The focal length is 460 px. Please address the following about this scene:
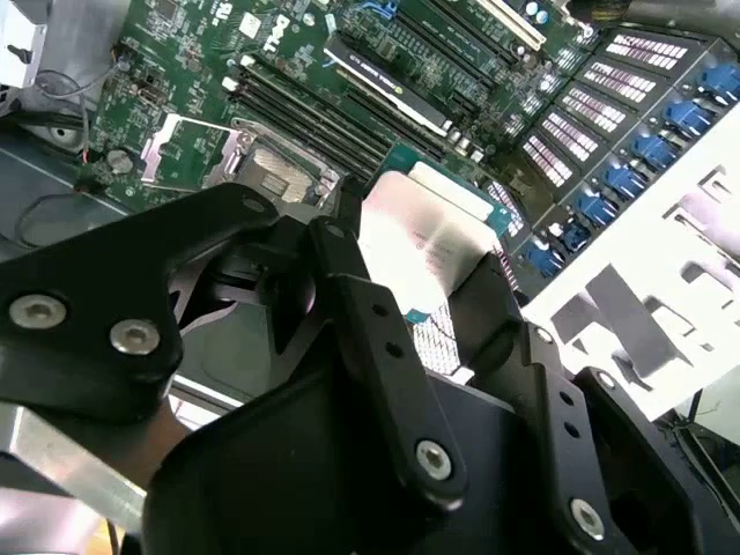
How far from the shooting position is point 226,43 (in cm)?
31.5

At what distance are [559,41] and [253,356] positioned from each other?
1.014ft

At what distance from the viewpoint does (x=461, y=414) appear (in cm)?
8.5

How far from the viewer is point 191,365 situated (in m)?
0.297

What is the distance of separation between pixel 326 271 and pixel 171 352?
0.125ft

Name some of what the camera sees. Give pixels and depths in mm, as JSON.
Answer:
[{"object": "cpu", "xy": [426, 242], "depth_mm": 147}]

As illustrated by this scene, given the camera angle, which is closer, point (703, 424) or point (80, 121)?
point (80, 121)

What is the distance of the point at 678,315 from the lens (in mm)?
451

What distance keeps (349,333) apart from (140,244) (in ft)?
0.136

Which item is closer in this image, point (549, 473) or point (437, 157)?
point (549, 473)

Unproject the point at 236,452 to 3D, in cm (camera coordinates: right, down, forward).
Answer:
(-1.8, 2.4, 6.1)

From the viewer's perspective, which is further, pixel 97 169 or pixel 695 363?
pixel 695 363

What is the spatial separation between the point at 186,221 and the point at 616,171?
0.755 feet

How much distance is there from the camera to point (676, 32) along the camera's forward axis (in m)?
0.254

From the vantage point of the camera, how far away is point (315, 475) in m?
0.063

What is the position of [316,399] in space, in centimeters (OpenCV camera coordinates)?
(-0.8, 2.0, 7.5)

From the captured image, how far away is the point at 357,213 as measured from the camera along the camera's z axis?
0.459 ft

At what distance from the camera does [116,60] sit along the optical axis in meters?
0.316
